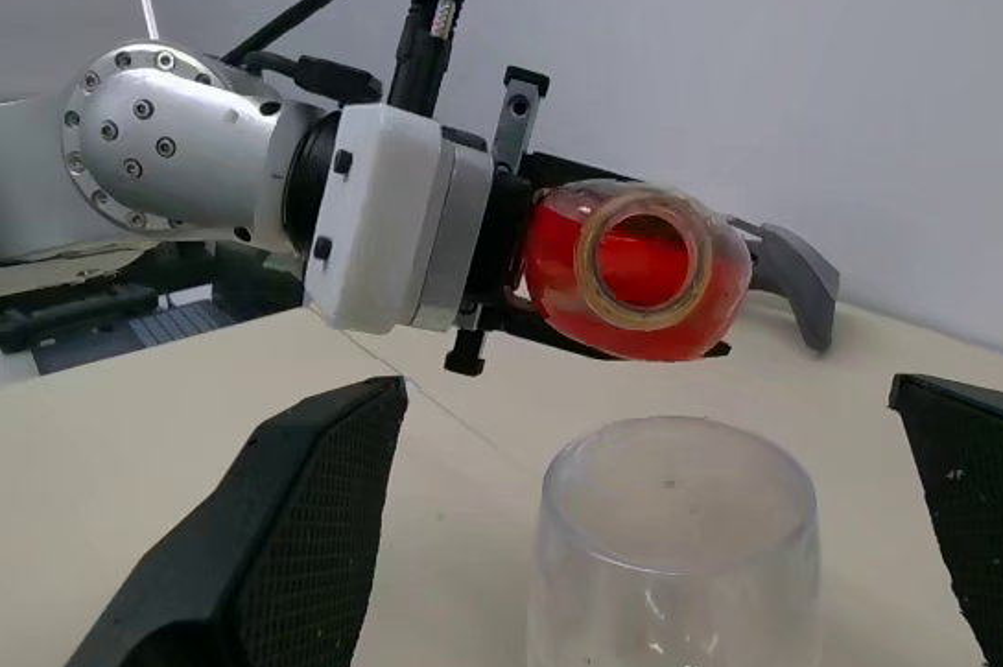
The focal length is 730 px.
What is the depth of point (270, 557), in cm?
6.2
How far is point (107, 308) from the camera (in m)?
0.899
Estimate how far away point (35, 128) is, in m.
0.204
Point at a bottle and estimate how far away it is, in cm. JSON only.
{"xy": [670, 288], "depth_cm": 16.3}
